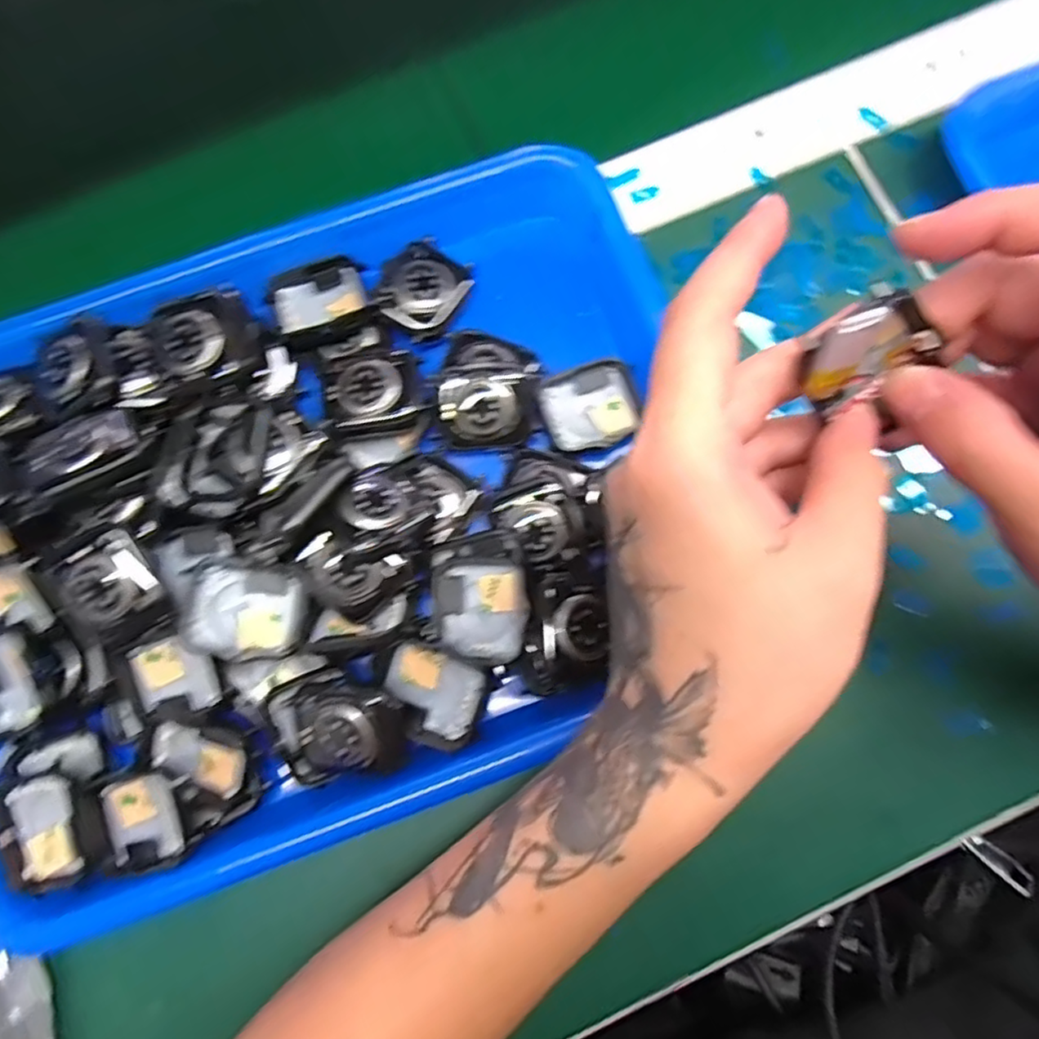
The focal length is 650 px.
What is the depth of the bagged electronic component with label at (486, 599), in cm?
26.7
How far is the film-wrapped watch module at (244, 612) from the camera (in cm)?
25.6
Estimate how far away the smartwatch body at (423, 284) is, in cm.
29.8
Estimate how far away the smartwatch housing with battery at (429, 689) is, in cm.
25.8
